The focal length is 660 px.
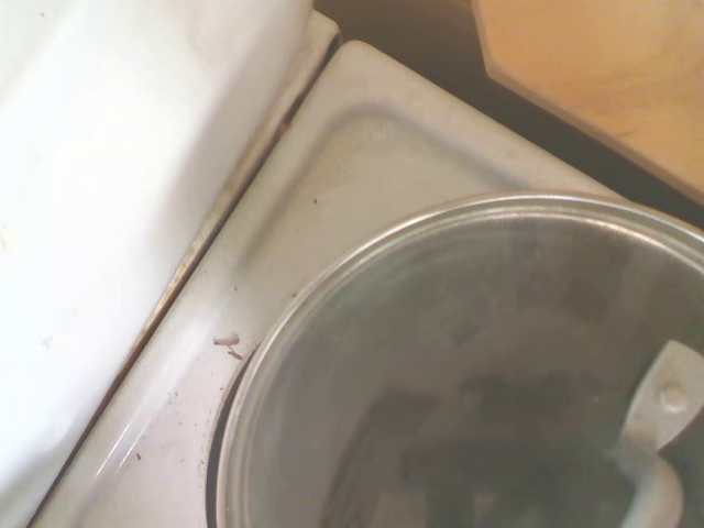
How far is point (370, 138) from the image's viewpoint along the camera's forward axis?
0.235 meters

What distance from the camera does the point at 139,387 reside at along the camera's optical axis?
23.7cm

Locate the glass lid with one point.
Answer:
[474,364]

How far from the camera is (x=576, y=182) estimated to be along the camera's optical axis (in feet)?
0.720

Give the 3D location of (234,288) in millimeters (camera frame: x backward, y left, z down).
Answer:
(-237, 45, 8)

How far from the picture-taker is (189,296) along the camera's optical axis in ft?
0.771

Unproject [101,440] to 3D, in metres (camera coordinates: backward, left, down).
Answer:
(-0.238, 0.093, 0.062)

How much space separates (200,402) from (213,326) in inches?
1.13

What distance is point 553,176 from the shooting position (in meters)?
0.220

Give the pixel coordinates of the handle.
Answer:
[659,435]

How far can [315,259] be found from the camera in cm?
23.5

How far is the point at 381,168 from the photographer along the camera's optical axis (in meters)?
0.234

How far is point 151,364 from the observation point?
236mm

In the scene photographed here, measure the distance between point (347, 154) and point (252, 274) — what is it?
55mm
